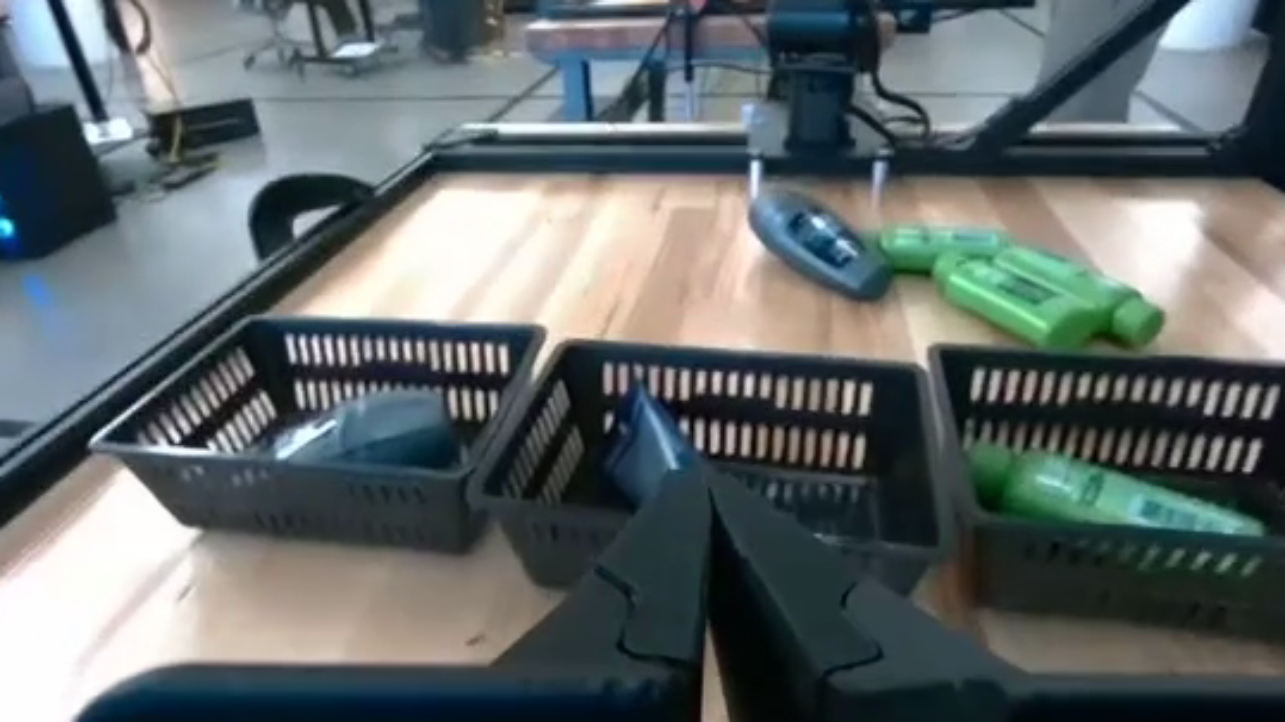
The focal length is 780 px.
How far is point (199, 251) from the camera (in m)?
3.29
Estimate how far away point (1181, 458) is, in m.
0.32
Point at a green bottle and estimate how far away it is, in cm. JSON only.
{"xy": [1138, 320], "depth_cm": 41.8}
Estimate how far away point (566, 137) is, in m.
0.82
